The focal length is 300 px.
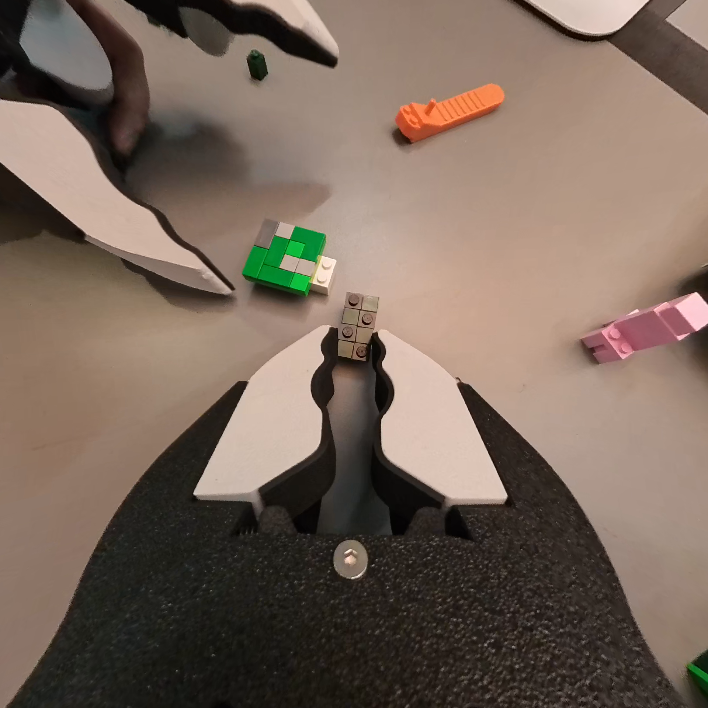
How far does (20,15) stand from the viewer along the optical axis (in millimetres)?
99

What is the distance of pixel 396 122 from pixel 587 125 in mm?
124

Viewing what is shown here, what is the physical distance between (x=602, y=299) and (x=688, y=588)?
14.0cm

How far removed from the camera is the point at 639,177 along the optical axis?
182 millimetres

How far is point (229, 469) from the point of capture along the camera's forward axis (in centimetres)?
6.8

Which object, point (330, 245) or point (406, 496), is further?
point (330, 245)

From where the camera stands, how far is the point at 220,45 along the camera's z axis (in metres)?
0.144

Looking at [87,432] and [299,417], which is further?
[87,432]

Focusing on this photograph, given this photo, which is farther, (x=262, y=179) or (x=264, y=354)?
(x=262, y=179)

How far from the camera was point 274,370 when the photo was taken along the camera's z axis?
0.322 ft

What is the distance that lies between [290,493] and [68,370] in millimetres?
149

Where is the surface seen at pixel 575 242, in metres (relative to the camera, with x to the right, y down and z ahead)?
(0.127, -0.064, 0.171)

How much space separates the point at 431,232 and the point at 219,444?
153mm

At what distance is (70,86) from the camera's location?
0.394ft

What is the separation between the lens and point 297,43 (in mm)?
122

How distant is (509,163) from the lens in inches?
7.11

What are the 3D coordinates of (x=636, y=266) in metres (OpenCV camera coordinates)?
(0.161, -0.050, 0.169)
